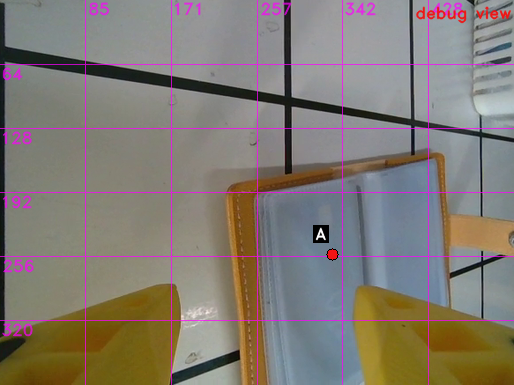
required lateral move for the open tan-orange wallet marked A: right
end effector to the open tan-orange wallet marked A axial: 5 centimetres
